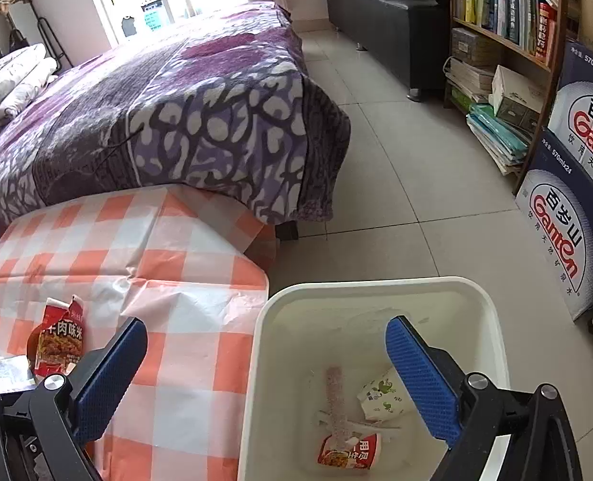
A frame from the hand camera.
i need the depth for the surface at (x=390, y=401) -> The distance between the lens and the surface at (x=390, y=401) is 383 millimetres.
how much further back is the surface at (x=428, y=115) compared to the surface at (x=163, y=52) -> With the surface at (x=163, y=52) set to zero depth, the surface at (x=428, y=115) sits at 272 millimetres.
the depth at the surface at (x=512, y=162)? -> The picture puts the surface at (x=512, y=162) at a depth of 582 millimetres.
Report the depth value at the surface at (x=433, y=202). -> Looking through the camera, the surface at (x=433, y=202) is about 666 millimetres away.
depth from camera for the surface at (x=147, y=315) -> Along the camera's viewing axis, the surface at (x=147, y=315) is 263 millimetres out.
